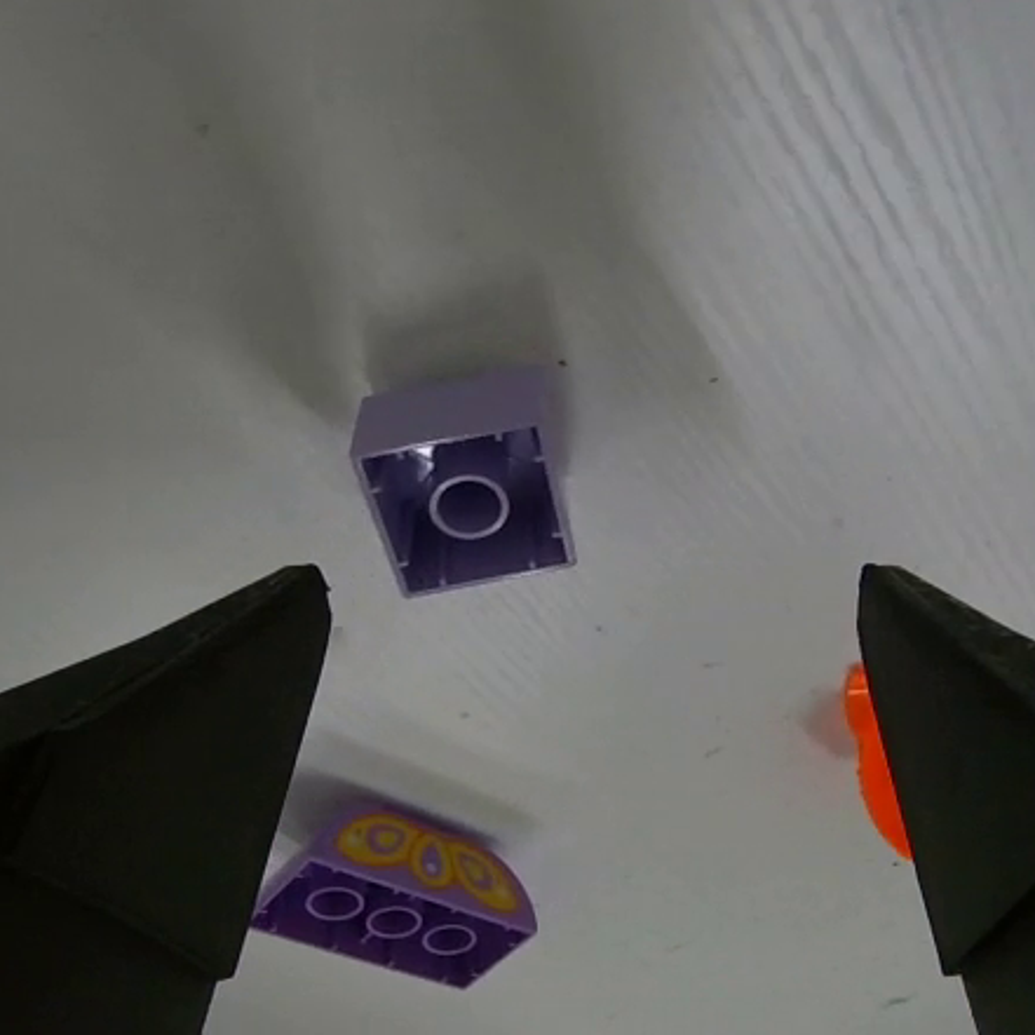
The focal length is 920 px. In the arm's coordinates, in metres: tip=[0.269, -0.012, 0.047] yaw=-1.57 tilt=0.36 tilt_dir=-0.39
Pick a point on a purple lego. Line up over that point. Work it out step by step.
Purple lego: pixel (456, 461)
Spot straight below the gripper: (576, 537)
Error right in the picture: about -0.019 m
Error up in the picture: about 0.016 m
Picture right, in the arm's axes = (cos(yaw), sin(yaw)) = (cos(-1.57), sin(-1.57)) = (0.001, -1.000)
Picture up, in the arm's axes = (-sin(yaw), cos(yaw)) = (1.000, 0.001)
Move = error right * picture right + error up * picture up = -0.019 * (0.001, -1.000) + 0.016 * (1.000, 0.001) = (0.016, 0.019) m
New position = tip + move = (0.269, -0.012) + (0.016, 0.019) = (0.285, 0.007) m
Distance to move = sqrt(0.016^2 + 0.019^2) = 0.025 m
Already lined up (within 0.02 m)? 0.025 >= 0.02, so no
